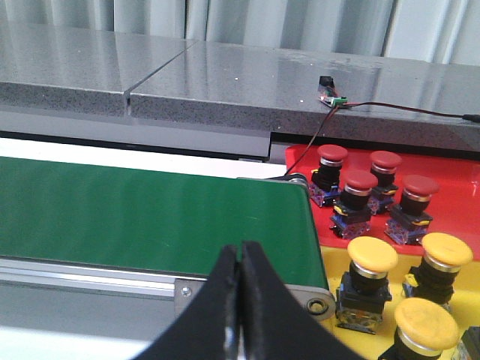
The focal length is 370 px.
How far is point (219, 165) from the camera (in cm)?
57.8
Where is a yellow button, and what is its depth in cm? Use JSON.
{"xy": [370, 253], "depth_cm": 28.7}
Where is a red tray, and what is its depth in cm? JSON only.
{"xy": [454, 208], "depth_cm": 50.8}
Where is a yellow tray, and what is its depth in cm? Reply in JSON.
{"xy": [370, 346], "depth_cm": 30.2}
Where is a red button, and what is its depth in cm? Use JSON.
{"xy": [417, 184], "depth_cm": 39.4}
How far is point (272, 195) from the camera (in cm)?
36.7
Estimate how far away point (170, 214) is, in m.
0.328
